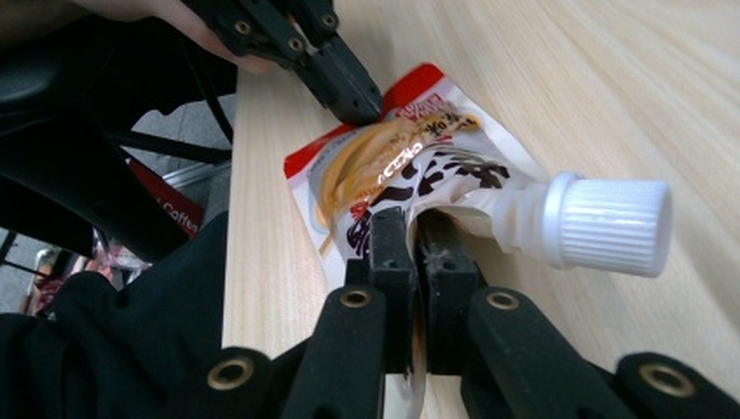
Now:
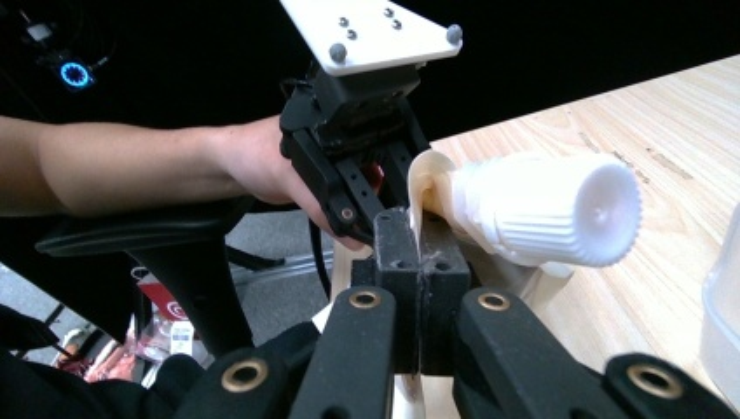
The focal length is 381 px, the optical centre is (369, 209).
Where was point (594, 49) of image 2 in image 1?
out of view
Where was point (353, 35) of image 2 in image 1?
out of view
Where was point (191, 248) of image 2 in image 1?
[43, 136]
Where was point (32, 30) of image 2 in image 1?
out of view
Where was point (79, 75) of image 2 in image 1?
out of view
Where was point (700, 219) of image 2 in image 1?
out of view
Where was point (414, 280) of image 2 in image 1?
on the gripper
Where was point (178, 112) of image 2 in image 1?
out of view
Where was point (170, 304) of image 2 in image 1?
hidden
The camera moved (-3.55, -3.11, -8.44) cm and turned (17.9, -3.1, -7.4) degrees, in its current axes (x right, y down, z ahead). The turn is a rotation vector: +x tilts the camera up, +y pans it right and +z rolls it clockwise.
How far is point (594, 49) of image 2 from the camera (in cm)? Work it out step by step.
Match in image 1: out of view, so can't triangulate
Depth by eye ≈ 90.3 cm
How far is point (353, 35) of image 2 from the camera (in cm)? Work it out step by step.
Match in image 1: out of view, so can't triangulate
Depth by eye ≈ 16.0 cm
